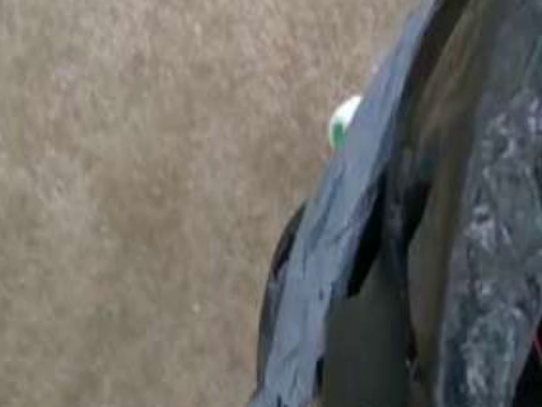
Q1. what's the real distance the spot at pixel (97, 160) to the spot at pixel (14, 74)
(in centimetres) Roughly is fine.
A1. 5 cm

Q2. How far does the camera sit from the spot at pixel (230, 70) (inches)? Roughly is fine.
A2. 16 in

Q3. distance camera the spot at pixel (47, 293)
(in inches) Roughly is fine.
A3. 13 in

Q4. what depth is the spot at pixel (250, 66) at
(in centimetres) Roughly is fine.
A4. 40 cm

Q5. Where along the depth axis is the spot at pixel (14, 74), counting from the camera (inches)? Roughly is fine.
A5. 14 in

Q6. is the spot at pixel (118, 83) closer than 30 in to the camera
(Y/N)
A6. Y

